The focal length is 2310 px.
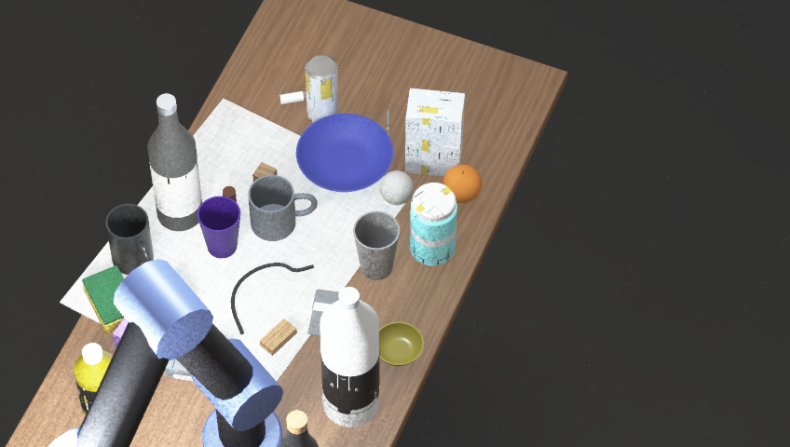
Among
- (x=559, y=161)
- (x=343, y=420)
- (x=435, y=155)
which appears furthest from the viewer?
(x=559, y=161)

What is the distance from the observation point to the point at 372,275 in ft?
12.203

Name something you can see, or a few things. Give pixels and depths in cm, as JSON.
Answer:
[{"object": "sponge", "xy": [103, 296], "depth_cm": 367.2}, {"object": "jar", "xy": [433, 223], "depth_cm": 365.0}]

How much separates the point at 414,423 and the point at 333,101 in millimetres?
734

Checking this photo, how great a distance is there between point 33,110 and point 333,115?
40.79 inches

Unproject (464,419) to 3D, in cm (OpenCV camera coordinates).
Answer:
(12.9, 36.5, 430.1)

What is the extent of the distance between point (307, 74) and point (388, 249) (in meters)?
0.354

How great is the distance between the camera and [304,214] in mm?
3779

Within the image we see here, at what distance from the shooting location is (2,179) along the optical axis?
460.4 cm

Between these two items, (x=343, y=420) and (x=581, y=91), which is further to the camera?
(x=581, y=91)

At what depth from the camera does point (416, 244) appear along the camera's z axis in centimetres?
371.5

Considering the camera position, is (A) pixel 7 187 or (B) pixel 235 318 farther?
(A) pixel 7 187

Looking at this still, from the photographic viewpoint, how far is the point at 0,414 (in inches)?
169.36

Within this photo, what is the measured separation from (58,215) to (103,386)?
148.9 centimetres

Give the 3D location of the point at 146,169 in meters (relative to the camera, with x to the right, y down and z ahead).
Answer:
(-0.496, -0.107, 4.619)

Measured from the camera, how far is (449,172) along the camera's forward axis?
379.5 cm

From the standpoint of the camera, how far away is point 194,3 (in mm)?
4862

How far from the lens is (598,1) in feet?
15.980
